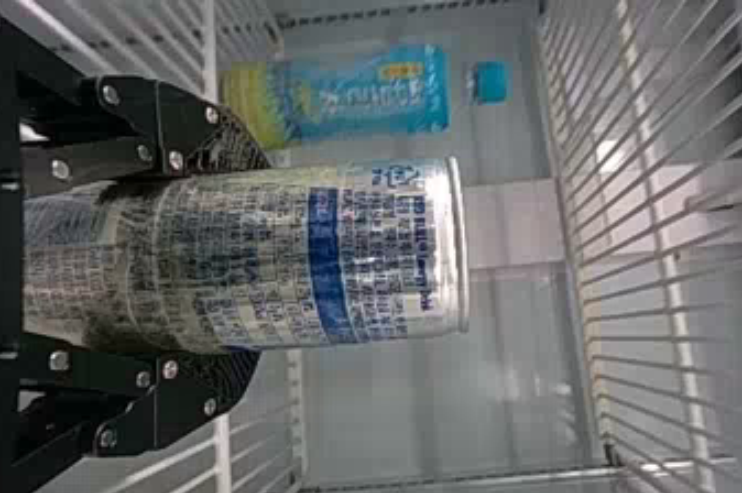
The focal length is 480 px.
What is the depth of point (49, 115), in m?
0.112
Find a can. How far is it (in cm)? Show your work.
Location: (252, 260)
Edges: (237, 174), (250, 350)
Apparent size = √((250 - 237)² + (350 - 174)²) = 176 px
Real size ≈ 5.1 cm
Depth = focal length · real size / apparent size = 480 · 5.1 / 176 = 13.9 cm
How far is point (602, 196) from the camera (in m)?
0.383
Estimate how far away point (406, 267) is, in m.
0.127
